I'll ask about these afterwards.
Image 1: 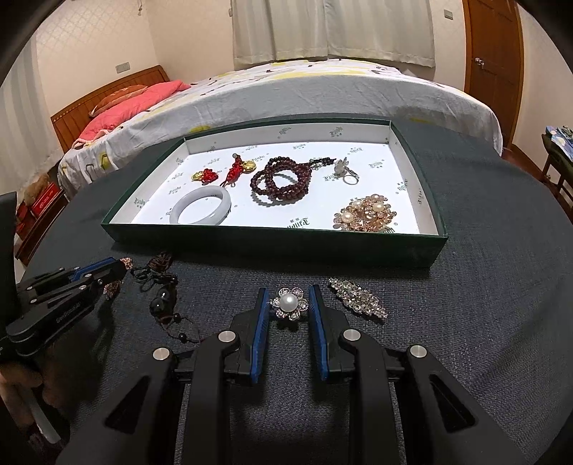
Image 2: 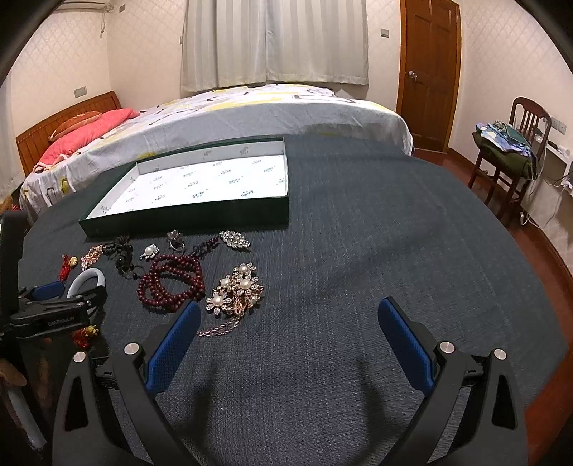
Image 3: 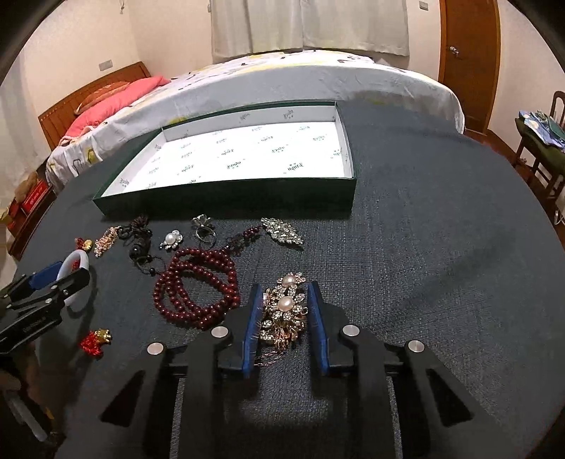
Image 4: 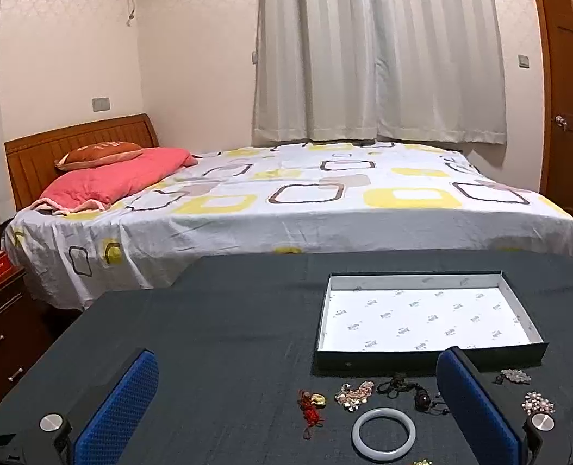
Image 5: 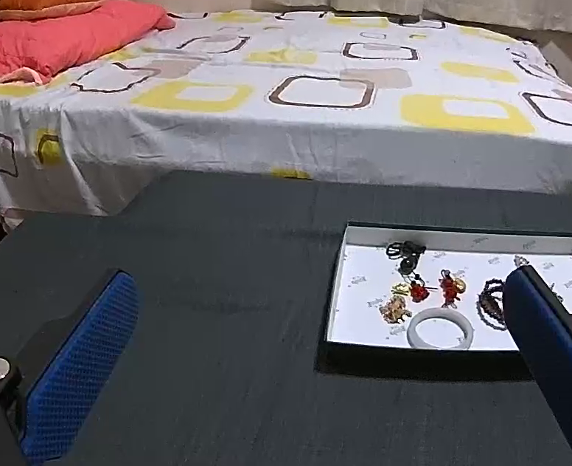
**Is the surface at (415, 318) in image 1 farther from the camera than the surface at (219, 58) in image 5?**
no

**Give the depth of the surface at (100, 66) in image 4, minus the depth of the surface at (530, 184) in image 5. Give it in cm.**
103.6 centimeters

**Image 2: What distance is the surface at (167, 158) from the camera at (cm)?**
37.8 centimeters

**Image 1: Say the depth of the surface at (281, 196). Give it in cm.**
20.4 centimeters

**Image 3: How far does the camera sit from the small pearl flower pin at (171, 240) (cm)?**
17.9 centimeters

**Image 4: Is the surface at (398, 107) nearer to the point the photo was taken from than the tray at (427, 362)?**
no

